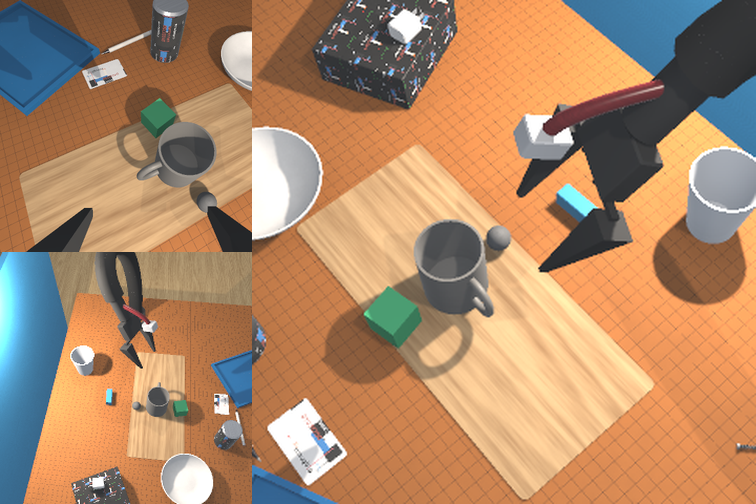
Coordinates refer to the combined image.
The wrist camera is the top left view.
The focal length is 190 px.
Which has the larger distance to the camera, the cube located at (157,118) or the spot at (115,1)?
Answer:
The farther one is the spot at (115,1).
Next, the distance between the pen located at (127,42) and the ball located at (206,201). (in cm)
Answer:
roughly 38 centimeters
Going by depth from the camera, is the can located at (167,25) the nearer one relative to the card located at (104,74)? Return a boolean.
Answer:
True
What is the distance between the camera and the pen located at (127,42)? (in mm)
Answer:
It's roughly 466 millimeters from the lens.
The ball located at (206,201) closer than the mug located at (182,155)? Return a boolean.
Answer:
True
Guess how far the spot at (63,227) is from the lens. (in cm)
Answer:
12 centimeters or so.
